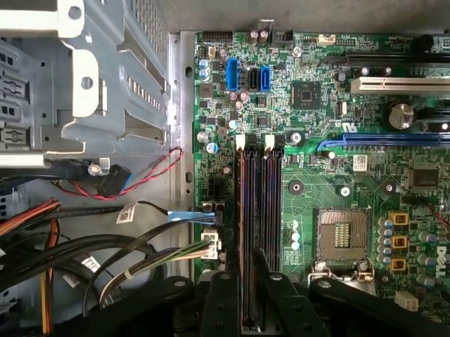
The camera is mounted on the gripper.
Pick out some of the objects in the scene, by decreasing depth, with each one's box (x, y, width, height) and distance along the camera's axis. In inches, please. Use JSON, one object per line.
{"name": "green computer motherboard", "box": [193, 32, 257, 292], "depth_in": 8.7}
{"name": "white power connector", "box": [394, 291, 24, 21], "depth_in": 8.6}
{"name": "blue expansion slot", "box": [317, 133, 133, 18], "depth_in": 8.5}
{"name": "blue expansion slot", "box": [226, 58, 14, 33], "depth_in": 8.3}
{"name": "blue expansion slot", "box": [259, 66, 12, 26], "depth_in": 8.2}
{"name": "black cable", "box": [8, 201, 160, 34], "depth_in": 8.2}
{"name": "white PCI slot", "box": [351, 77, 99, 18], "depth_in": 8.0}
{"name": "white power connector", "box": [200, 228, 21, 32], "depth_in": 7.8}
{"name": "black cable", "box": [0, 249, 100, 51], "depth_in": 7.6}
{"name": "black cable", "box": [12, 234, 143, 40], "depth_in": 7.1}
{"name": "orange wire", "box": [40, 218, 19, 118], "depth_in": 6.8}
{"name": "black cable", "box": [0, 242, 123, 49], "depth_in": 5.8}

